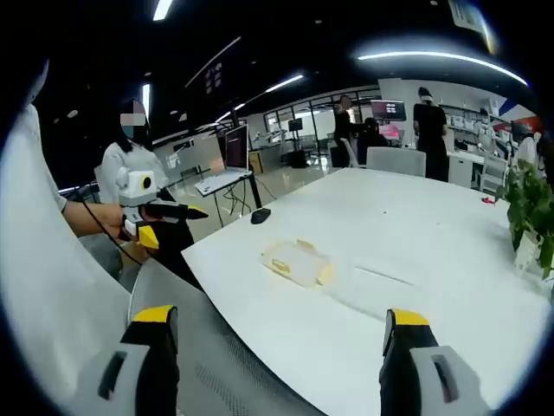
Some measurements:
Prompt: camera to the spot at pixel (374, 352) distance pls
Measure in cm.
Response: 20.4 centimeters.

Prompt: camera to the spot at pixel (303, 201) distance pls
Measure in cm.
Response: 80.2 centimeters.

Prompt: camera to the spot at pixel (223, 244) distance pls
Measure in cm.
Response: 60.1 centimeters.

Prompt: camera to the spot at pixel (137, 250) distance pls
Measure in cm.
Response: 102.3 centimeters.

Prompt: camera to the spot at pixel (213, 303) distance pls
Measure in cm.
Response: 37.2 centimeters.

